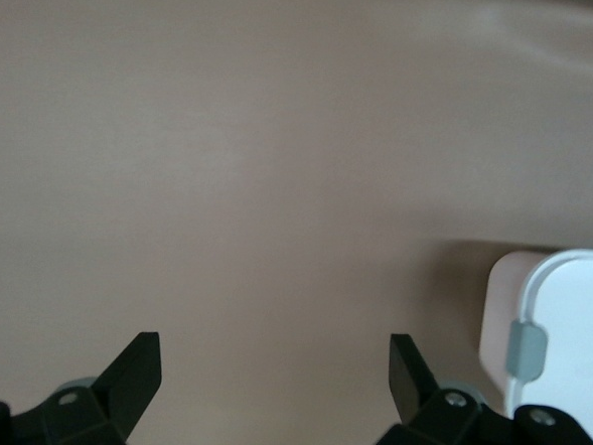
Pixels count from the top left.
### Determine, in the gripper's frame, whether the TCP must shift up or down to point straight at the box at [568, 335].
down

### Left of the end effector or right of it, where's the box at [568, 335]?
right

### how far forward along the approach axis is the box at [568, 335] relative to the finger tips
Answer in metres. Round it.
0.26 m

